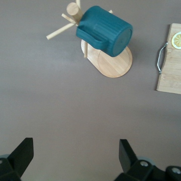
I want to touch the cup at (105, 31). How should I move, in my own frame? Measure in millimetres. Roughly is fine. 49 to the right, 171 up, 142 forward
